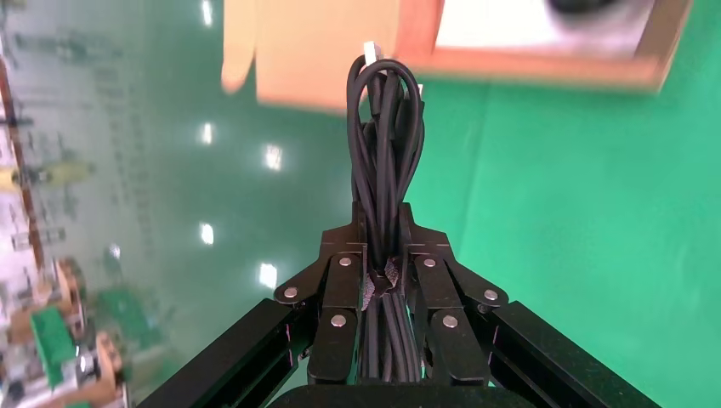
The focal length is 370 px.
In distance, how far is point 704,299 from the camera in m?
0.234

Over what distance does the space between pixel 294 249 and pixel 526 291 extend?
30.7 cm

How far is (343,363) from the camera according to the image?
82 millimetres

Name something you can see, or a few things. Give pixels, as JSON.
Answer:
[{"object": "cable", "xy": [384, 128]}]

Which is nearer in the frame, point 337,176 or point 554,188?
point 554,188

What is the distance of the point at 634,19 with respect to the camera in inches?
8.95

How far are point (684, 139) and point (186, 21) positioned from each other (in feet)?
2.111

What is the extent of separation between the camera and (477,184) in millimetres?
317

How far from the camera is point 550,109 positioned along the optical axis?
0.881ft

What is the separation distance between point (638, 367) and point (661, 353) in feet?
0.064

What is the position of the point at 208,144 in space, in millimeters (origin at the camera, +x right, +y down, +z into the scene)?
(-253, -106, 612)

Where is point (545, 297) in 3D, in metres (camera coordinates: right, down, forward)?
(0.150, 0.072, 0.299)

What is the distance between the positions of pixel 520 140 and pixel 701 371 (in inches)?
7.67

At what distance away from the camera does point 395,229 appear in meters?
0.151

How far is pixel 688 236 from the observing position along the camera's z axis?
23.3 cm

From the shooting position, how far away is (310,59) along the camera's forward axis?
0.412 m

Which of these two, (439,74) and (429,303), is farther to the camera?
(439,74)

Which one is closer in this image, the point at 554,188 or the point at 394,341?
the point at 394,341
